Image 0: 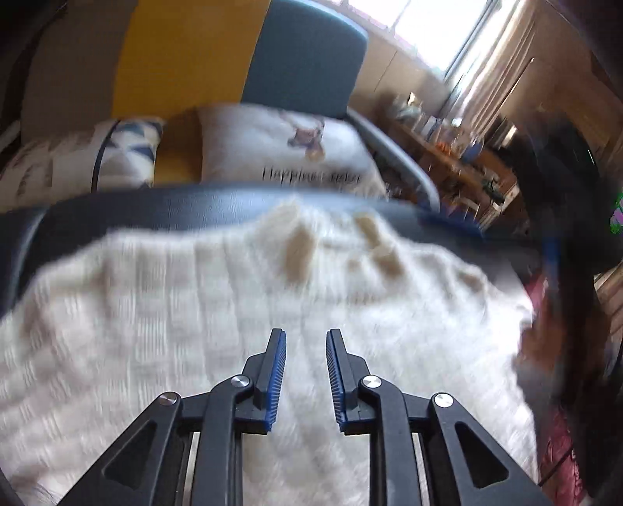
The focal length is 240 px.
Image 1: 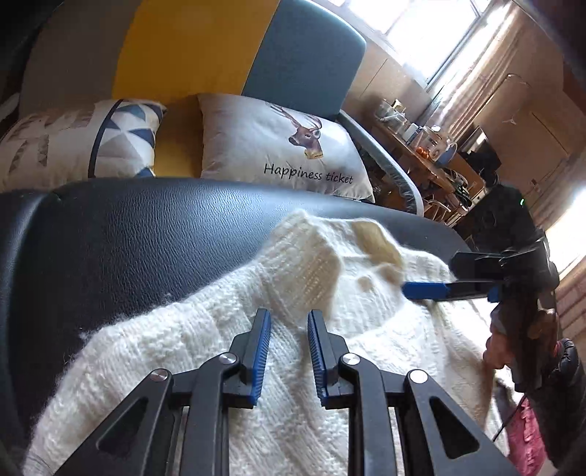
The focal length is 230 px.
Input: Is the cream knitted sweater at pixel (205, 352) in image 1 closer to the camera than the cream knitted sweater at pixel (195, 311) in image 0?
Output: yep
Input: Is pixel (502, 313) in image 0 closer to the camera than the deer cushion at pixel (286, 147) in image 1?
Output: yep
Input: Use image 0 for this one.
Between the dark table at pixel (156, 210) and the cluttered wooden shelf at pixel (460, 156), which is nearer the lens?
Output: dark table
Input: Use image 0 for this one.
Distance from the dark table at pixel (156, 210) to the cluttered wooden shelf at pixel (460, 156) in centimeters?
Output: 155.5
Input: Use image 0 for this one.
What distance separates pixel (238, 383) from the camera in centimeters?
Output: 7.6
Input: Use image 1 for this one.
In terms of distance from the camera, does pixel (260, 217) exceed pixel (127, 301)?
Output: yep
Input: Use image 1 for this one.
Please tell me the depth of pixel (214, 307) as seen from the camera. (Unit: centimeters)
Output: 11.8
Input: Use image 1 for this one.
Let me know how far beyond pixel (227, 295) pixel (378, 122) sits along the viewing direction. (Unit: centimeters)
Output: 82.4
